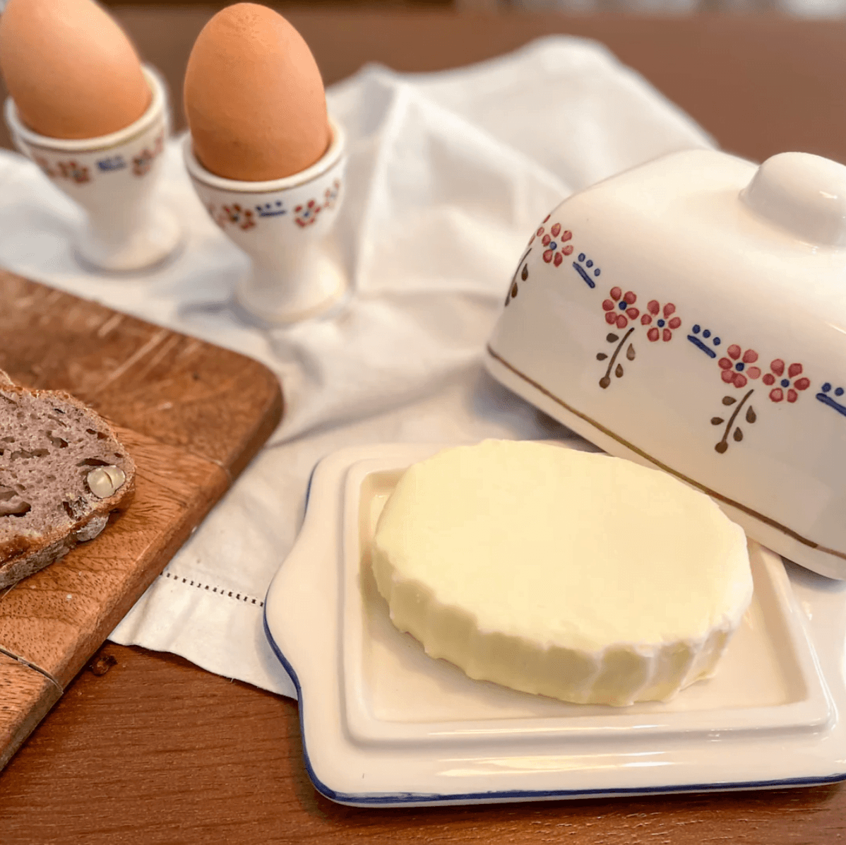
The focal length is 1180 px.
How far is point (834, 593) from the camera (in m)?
0.312
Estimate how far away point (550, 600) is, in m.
0.279
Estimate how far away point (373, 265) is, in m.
0.411
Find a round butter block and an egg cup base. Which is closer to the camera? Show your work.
Round butter block: pixel (561, 572), depth ≈ 28.4 cm
Egg cup base: pixel (294, 294), depth ≈ 38.7 cm
Compare the depths: 28.4 < 38.7
Answer: round butter block
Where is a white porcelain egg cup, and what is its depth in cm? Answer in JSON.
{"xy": [281, 233], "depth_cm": 35.7}
